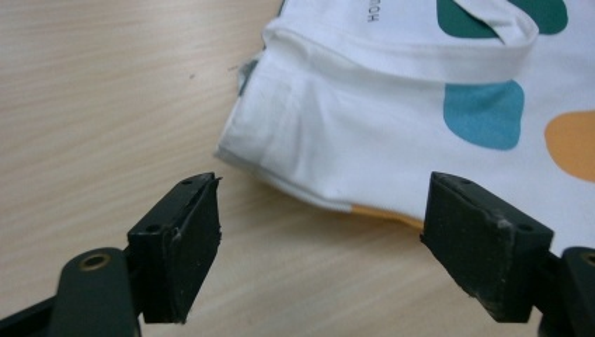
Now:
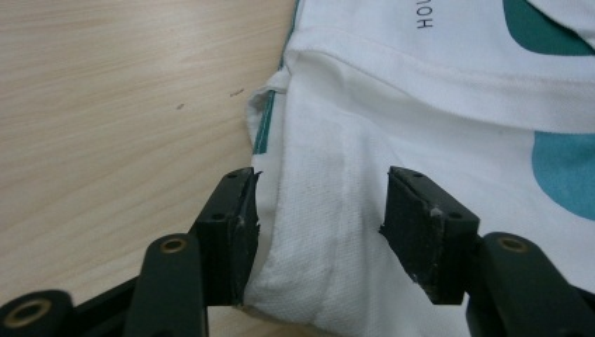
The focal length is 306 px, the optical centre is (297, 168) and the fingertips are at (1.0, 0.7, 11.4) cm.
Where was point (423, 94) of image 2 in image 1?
[357, 59]
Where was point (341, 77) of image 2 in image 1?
[304, 51]
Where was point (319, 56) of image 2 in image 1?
[288, 36]
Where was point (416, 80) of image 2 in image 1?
[353, 50]
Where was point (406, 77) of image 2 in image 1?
[346, 48]
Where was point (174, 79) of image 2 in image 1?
[188, 59]
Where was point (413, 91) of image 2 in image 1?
[350, 57]
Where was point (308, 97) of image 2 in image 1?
[274, 61]
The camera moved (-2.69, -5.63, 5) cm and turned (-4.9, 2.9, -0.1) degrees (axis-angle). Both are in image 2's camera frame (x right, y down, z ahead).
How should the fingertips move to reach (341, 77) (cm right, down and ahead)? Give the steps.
Same point in image 1: (304, 51)
Lens distortion: small
With the camera's turn undone = (304, 51) rotated by (4.9, -2.9, 0.1) degrees = (289, 20)
Disparity in y = 20 - 77 = -57 px
Pixels from centre = 20 - 168 = -148 px
Depth = (focal length * move down - pixels from centre * move ahead) / disparity = (306 * (-5.63) - (-148) * 5) / (-57) = (-1722.78 - (-740)) / (-57) = -982.78 / (-57) = 17.2 cm
Right of the camera = (x - centre x) * depth / focal length = (341 - 297) * 17.2 / 306 = 2.5 cm
Down from the camera = (y - centre y) * depth / focal length = (77 - 168) * 17.2 / 306 = -5.1 cm
From the fingertips = (right, down, depth) - fingertips = (2.5, -5.1, 17.2) - (1.0, 0.7, 11.4) = (1.5, -5.8, 5.8) cm
Between the fingers? no
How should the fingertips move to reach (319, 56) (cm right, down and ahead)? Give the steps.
Same point in image 1: (288, 36)
Lens distortion: small
With the camera's turn undone = (288, 36) rotated by (4.9, -2.9, 0.1) degrees = (272, 3)
Disparity in y = 3 - 56 = -53 px
Pixels from centre = 3 - 168 = -165 px
Depth = (focal length * move down - pixels from centre * move ahead) / disparity = (306 * (-5.63) - (-165) * 5) / (-53) = (-1722.78 - (-825)) / (-53) = -897.78 / (-53) = 16.9 cm
Right of the camera = (x - centre x) * depth / focal length = (319 - 297) * 16.9 / 306 = 1.2 cm
Down from the camera = (y - centre y) * depth / focal length = (56 - 168) * 16.9 / 306 = -6.2 cm
From the fingertips = (right, down, depth) - fingertips = (1.2, -6.2, 16.9) - (1.0, 0.7, 11.4) = (0.2, -6.9, 5.5) cm
Between the fingers? no
